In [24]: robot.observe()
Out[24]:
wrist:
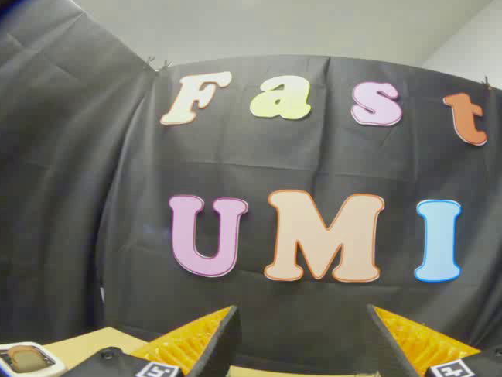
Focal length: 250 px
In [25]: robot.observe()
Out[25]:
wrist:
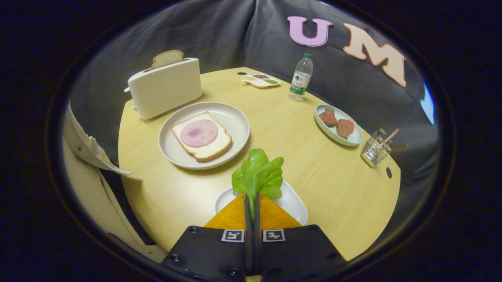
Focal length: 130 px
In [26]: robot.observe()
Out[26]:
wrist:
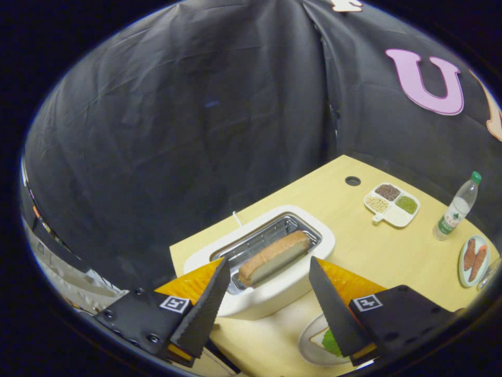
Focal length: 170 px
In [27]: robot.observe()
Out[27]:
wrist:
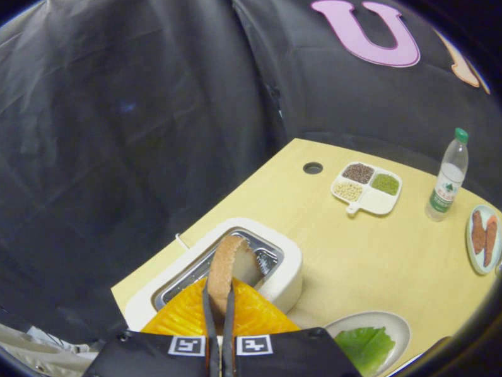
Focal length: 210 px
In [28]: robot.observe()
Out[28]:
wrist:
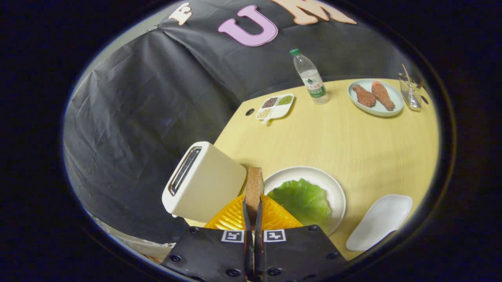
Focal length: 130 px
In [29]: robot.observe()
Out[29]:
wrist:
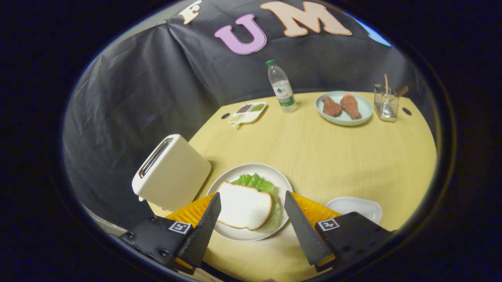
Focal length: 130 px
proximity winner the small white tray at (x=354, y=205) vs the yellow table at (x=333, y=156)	the small white tray
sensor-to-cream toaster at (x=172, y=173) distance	0.265 m
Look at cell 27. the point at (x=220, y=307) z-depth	0.100 m
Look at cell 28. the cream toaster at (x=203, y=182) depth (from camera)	0.253 m
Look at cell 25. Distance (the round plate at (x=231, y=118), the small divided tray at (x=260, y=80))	0.332 m
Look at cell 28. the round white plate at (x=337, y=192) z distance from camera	0.189 m
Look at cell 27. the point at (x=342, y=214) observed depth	0.405 m
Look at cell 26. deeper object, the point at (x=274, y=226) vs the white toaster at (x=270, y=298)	the point at (x=274, y=226)
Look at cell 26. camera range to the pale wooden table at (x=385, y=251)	0.271 m
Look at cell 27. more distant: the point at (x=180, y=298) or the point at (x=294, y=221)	the point at (x=294, y=221)
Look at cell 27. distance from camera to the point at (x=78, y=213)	0.446 m
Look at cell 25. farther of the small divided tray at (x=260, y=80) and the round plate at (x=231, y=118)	the small divided tray
